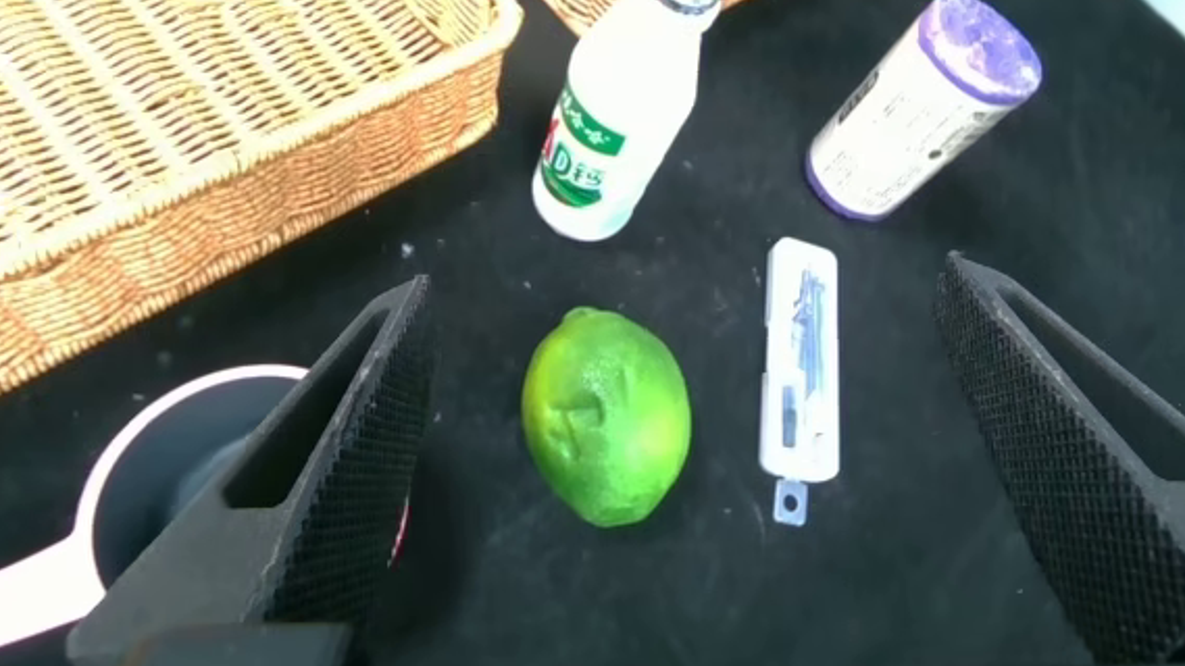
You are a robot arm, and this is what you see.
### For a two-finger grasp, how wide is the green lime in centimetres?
7 cm

